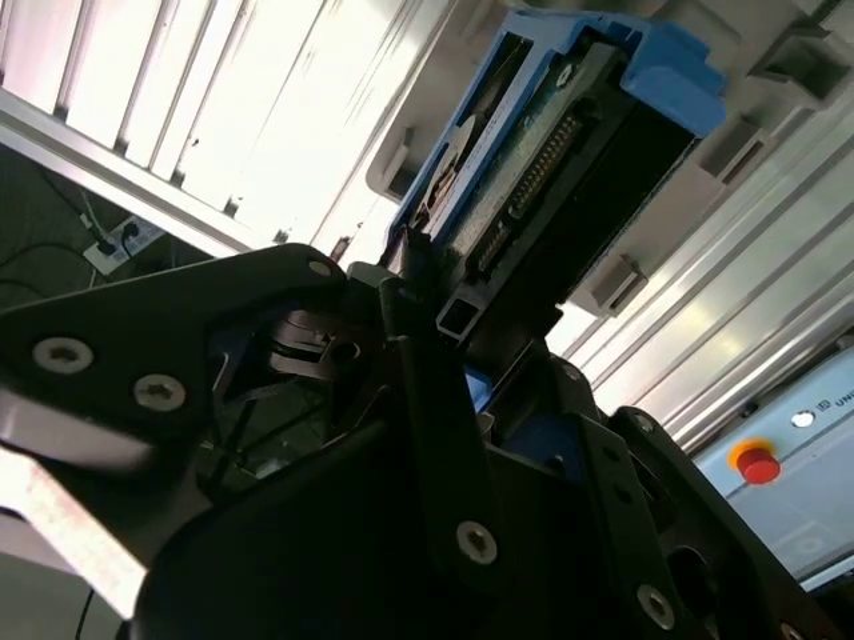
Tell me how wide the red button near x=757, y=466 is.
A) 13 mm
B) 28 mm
B)
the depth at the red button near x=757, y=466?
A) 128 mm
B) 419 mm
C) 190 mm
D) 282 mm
B)
